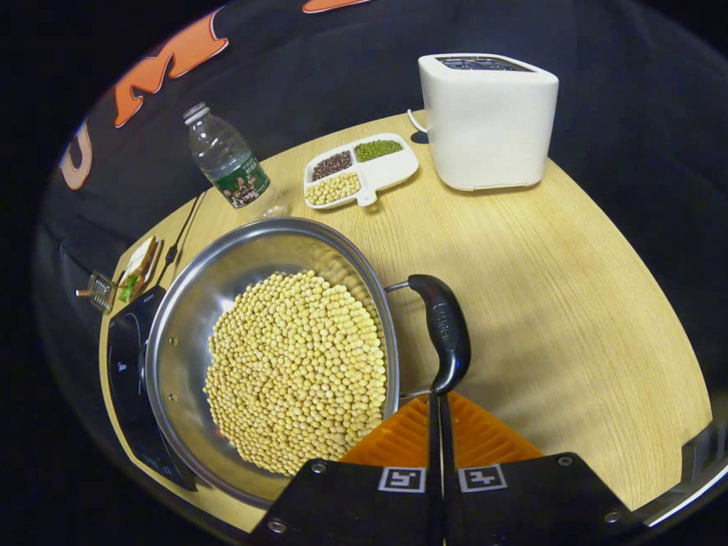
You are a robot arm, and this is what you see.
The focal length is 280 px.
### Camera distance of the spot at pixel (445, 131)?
~21.1cm

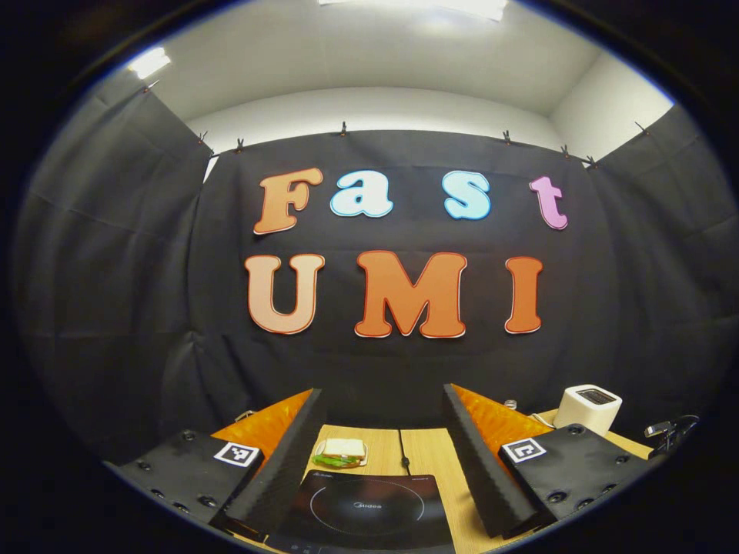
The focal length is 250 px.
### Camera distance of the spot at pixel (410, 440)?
~59.9cm

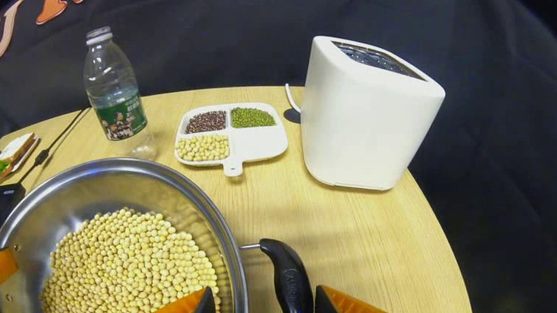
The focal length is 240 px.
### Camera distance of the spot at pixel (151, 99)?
~46.1cm

